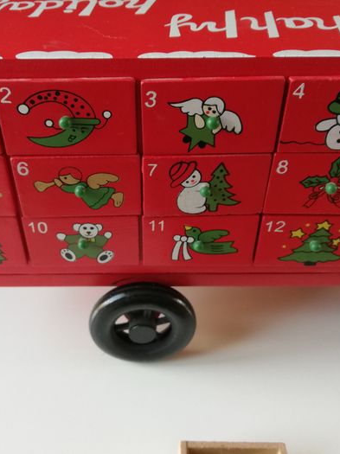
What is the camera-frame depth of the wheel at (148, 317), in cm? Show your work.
Opposite edges: (89, 322), (196, 322)
Actual size across the line of sight ≈ 6.3 cm
Size in the image = 196 - 89 = 107 px
Focal length ≈ 450 px
Depth = focal length · actual size / size in the image = 450 · 6.3 / 107 = 26.5 cm
